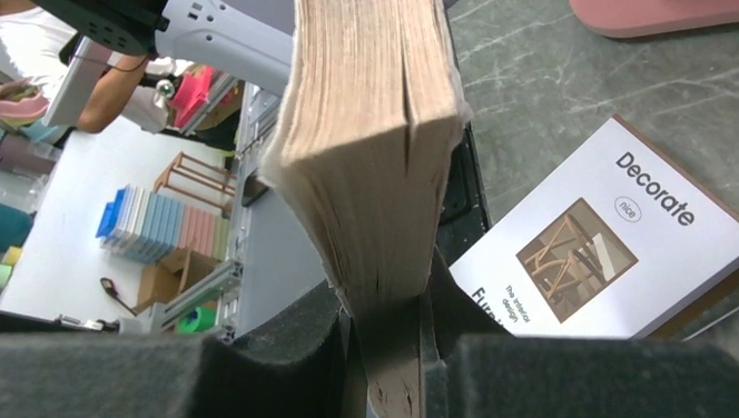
In this image, the depth of pixel (594, 319) is roughly 0.343 m.
Of pixel (545, 222) and pixel (580, 366), the one sitting further away is pixel (545, 222).
The camera sees pixel (504, 242) at a depth of 0.429 m.
